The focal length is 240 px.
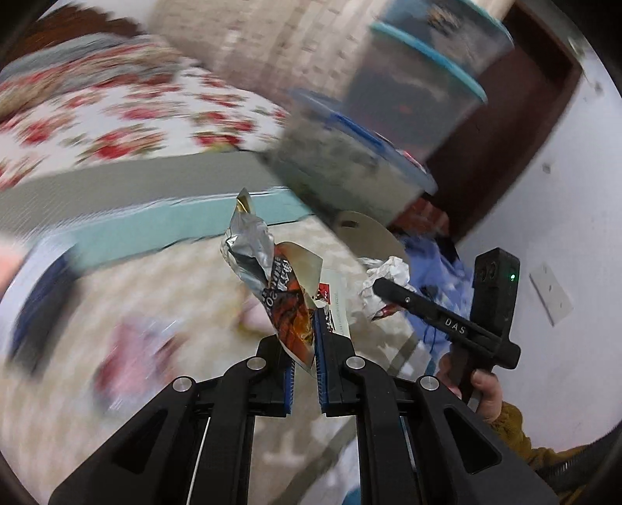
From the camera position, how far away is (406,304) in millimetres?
214

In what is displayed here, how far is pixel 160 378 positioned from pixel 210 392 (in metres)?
0.142

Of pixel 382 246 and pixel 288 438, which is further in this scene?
pixel 382 246

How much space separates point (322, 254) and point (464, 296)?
2.647 ft

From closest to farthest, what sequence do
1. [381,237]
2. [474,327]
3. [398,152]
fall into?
[474,327] → [398,152] → [381,237]

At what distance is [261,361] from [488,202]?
1475mm

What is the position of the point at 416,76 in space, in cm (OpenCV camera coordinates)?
(28.3, -47.2, 41.9)

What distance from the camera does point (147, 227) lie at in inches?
9.97

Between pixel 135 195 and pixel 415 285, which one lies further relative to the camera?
pixel 415 285

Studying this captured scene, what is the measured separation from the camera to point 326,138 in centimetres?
55.1

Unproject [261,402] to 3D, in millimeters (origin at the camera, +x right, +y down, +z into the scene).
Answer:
(-13, 44, 64)

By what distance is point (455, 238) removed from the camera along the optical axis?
1.222m

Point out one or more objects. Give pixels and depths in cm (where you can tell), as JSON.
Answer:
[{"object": "red-flowered white bedspread", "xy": [128, 113], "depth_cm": 54.0}, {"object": "crumpled silver-and-orange foil wrapper", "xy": [272, 280]}]

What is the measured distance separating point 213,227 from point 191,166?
0.179m

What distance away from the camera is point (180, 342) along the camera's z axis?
0.624 ft

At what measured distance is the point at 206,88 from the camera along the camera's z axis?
3.222ft

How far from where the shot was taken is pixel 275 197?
17.40 inches

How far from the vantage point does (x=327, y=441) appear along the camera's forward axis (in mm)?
187
